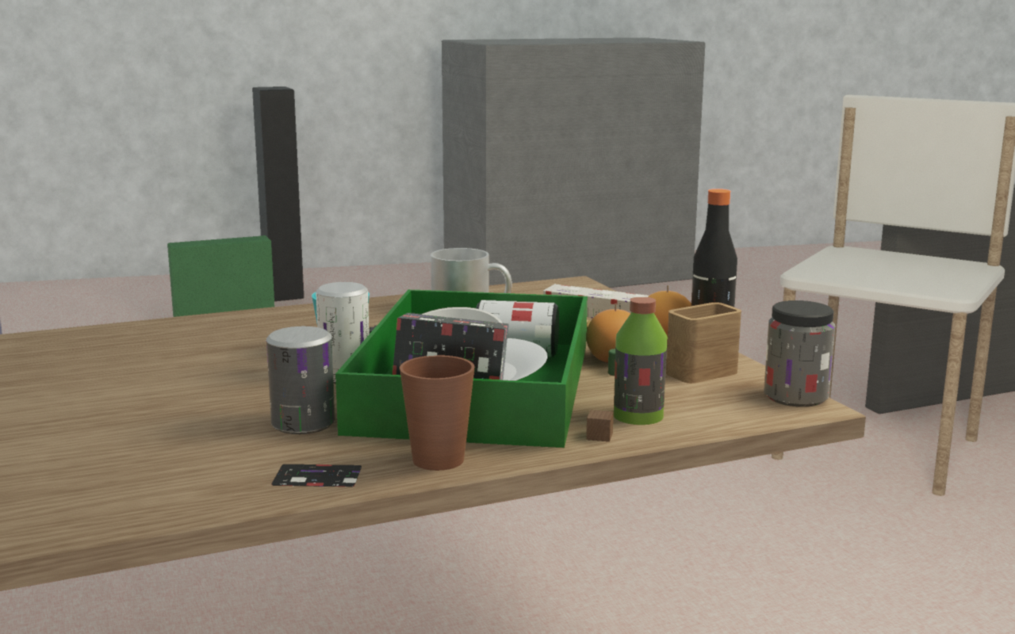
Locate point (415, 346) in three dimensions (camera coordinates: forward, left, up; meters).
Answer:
(1.288, 0.105, -0.034)

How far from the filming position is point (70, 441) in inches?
49.70

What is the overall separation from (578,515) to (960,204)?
4.031ft

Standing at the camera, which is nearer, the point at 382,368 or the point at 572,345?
the point at 572,345

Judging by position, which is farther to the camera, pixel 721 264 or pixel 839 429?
pixel 721 264

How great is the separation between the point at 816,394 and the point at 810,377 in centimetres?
2.4

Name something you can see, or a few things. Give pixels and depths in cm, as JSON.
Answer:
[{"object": "bin", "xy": [702, 342], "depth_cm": 145.2}, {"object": "cup", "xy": [437, 409], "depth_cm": 116.3}]

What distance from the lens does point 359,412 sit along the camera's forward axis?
1.272 m

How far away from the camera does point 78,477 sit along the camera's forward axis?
3.837ft

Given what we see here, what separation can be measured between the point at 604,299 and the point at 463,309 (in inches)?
13.03

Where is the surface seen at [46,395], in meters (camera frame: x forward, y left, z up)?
(1.406, 0.578, -0.099)

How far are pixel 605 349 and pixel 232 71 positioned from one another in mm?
3259

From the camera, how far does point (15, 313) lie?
3965 millimetres

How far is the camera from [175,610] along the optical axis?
2.060 metres

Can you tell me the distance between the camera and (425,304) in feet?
5.321

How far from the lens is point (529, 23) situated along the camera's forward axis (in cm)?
457.1

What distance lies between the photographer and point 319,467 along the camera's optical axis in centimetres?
119.6

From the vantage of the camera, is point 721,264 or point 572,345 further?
point 721,264
